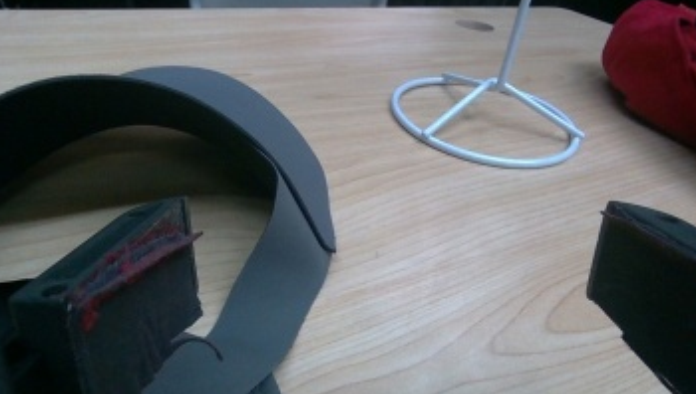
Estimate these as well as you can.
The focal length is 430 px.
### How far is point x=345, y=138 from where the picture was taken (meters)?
Approx. 0.279 m

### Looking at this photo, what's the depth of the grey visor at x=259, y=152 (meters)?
Approx. 0.157 m

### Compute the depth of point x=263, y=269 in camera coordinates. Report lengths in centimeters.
Approx. 16.2 cm

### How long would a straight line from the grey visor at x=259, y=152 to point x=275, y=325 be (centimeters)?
Approx. 6.3 cm

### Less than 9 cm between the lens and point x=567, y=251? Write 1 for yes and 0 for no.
0

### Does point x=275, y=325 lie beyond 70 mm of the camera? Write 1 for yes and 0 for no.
1

